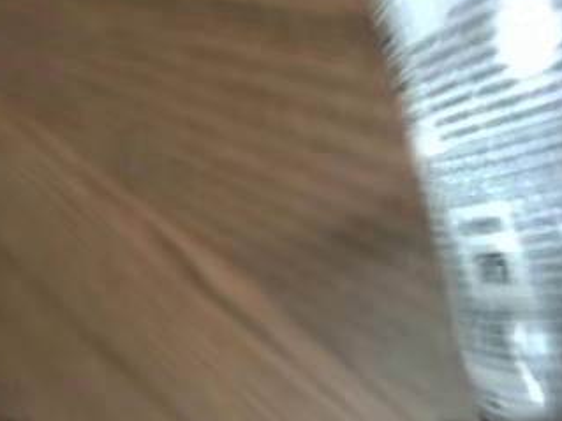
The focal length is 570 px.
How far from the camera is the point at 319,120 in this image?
13.8 centimetres

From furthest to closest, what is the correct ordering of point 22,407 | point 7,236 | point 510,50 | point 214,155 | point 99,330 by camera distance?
point 22,407
point 7,236
point 99,330
point 214,155
point 510,50

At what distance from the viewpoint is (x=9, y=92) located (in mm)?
224

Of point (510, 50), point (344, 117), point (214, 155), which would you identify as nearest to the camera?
point (510, 50)

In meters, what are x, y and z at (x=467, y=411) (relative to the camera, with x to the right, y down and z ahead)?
(0.043, 0.046, 0.134)

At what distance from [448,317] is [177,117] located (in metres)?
0.09

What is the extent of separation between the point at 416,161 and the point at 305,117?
30 mm

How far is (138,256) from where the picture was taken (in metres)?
0.20

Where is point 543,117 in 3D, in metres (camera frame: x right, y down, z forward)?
(0.047, -0.017, 0.109)

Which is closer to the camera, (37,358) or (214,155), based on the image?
(214,155)

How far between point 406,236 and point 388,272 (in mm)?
10

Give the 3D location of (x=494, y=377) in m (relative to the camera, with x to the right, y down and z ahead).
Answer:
(0.046, 0.037, 0.128)

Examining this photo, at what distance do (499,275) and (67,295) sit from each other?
0.18 meters

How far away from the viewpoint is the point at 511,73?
111mm

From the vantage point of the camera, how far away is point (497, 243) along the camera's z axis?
0.12 metres

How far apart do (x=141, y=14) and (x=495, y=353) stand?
0.425ft

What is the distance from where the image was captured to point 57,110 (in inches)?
8.13

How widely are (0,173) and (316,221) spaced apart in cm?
17.1

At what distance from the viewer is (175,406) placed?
209 mm

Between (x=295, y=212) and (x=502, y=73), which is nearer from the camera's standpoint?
(x=502, y=73)

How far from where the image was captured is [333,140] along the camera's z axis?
13.7cm

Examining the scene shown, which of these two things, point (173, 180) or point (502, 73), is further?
point (173, 180)

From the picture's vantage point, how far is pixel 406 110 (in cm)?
12.5
